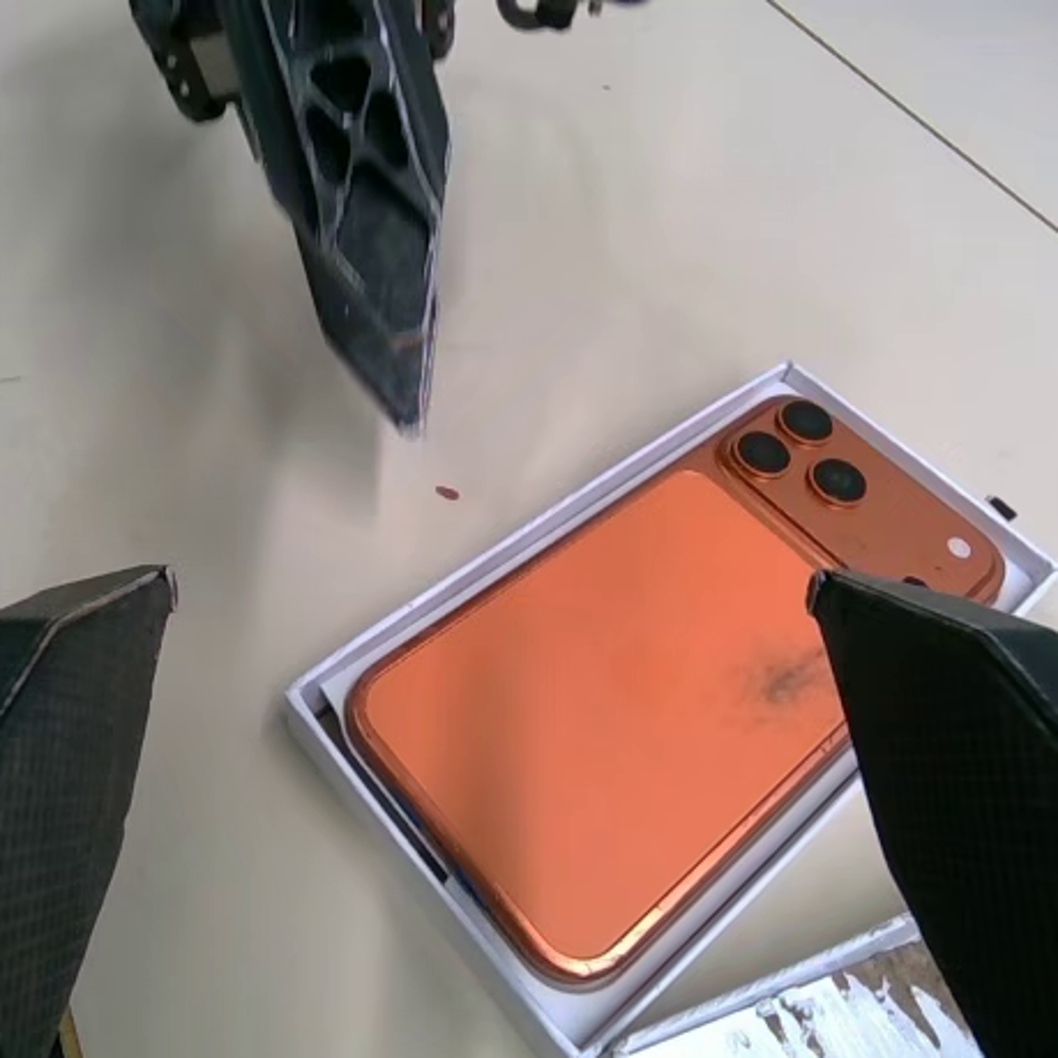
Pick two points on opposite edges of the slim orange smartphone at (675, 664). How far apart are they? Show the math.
Real size ≈ 7.8 cm
Endpoints: (559, 542), (796, 791)
Apparent size = sqrt((796 - 559)^2 + (791 - 542)^2) = 344 px
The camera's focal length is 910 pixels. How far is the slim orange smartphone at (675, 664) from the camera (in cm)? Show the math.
Distance from the camera = focal length * real size / apparent size = 910 * 7.8 / 344 = 20.6 cm
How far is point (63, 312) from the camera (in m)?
0.291
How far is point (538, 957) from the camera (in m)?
0.177
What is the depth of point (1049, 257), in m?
0.340
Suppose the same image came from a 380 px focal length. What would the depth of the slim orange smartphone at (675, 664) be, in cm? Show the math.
Distance from the camera = focal length * real size / apparent size = 380 * 7.8 / 344 = 8.6 cm
